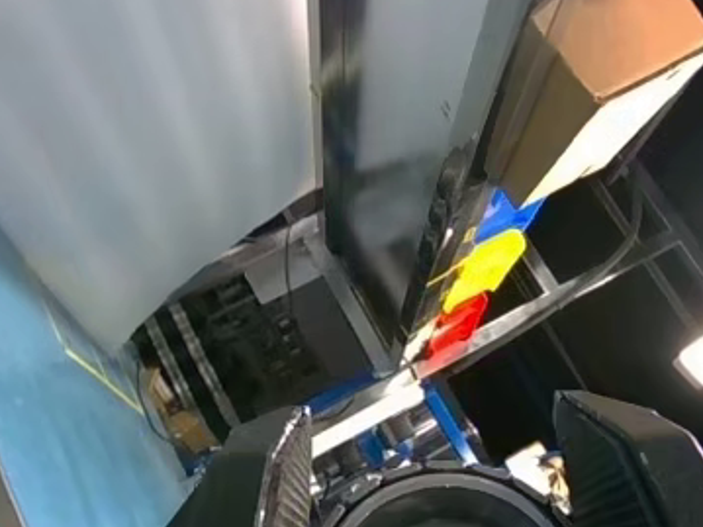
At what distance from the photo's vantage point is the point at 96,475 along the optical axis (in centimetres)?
69.7

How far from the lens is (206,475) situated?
0.268 ft

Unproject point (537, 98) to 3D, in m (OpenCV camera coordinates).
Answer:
(0.136, -0.121, 0.576)

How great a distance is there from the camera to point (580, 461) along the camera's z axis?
92 millimetres

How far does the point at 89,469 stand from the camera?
27.02 inches

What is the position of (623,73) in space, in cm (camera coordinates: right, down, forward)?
(18.3, -12.8, 52.6)

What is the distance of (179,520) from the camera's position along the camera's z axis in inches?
2.91

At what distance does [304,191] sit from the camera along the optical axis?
3.536 feet

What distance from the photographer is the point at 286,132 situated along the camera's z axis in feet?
3.168

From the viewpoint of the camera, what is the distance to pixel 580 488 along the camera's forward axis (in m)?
0.092

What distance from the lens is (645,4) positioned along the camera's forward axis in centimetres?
53.5
